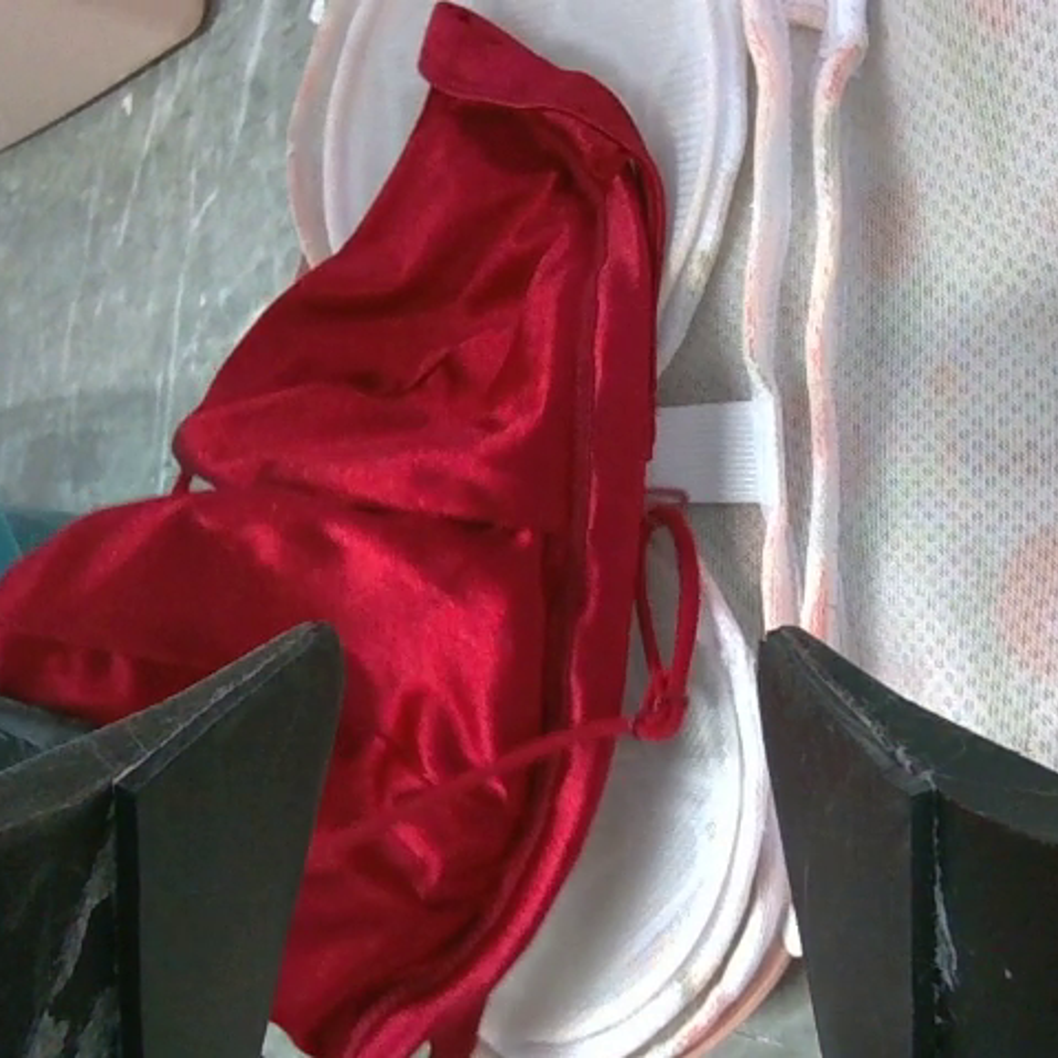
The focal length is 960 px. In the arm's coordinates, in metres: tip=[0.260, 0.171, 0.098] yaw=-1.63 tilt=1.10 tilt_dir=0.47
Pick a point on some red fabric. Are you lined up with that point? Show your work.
Red fabric: pixel (415, 439)
Where the gripper would land if lowered vertically: (844, 612)
Offset right in the picture ≈ -0.077 m
Offset up in the picture ≈ 0.039 m
Picture right, in the arm's axes = (cos(yaw), sin(yaw)) = (cos(-1.63), sin(-1.63)) = (-0.059, -0.998)
Picture up, in the arm's axes = (-sin(yaw), cos(yaw)) = (0.998, -0.059)
Move = offset right × picture right + offset up × picture up = -0.077 × (-0.059, -0.998) + 0.039 × (0.998, -0.059) = (0.043, 0.075) m
New position = tip + move = (0.260, 0.171) + (0.043, 0.075) = (0.303, 0.246) m
Length of the move = √(0.043² + 0.075²) = 0.086 m
Lined up (within 0.02 m)? 0.086 ≥ 0.02, so no
